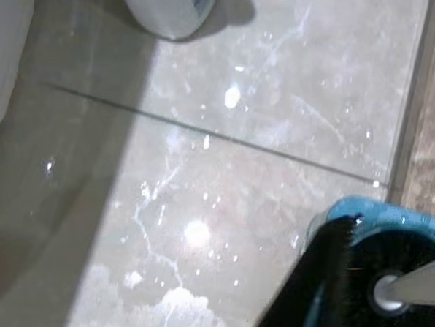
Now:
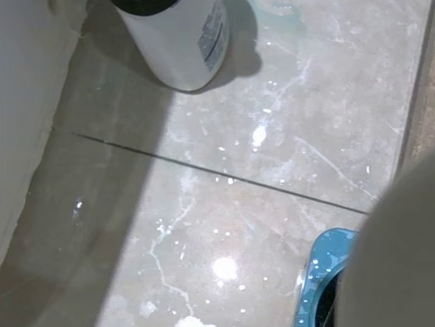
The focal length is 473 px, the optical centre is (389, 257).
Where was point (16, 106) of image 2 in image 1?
out of view
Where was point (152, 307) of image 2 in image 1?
[137, 278]
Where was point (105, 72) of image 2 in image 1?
[78, 14]
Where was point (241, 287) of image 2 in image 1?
[234, 257]
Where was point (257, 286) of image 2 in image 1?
[251, 256]
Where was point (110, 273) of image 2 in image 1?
[90, 240]
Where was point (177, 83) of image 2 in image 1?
[161, 30]
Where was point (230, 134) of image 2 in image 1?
[221, 90]
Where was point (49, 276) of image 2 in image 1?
[22, 242]
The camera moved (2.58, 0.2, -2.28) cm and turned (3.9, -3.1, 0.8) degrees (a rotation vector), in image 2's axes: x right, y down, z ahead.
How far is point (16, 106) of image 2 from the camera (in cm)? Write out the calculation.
In image 1: out of view, so can't triangulate
Depth by eye ≈ 37.0 cm
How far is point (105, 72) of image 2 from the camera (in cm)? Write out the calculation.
In image 1: (78, 14)
Lens distortion: small
With the camera's turn undone = (78, 14) rotated by (-3.9, 3.1, -0.8) degrees = (119, 64)
Shift in x = 119 - 105 = 14 px
Pixels from centre = 119 - 389 = -270 px
Depth = (focal length × move right - pixels from centre × move ahead) / shift = (473 × 2.58 - (-270) × (-2.28)) / 14 = (1220.34 - 615.6) / 14 = 604.74 / 14 = 43.2 cm
